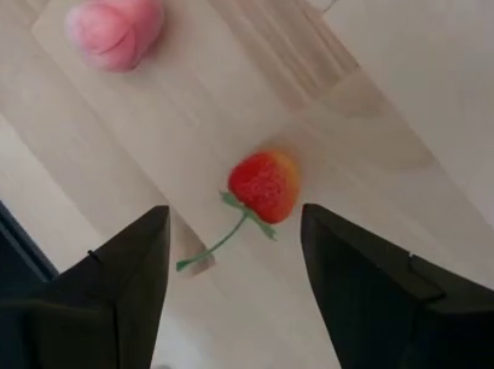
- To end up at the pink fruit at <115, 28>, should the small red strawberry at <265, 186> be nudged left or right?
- Left.
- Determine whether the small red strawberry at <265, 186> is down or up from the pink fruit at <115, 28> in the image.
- Down.
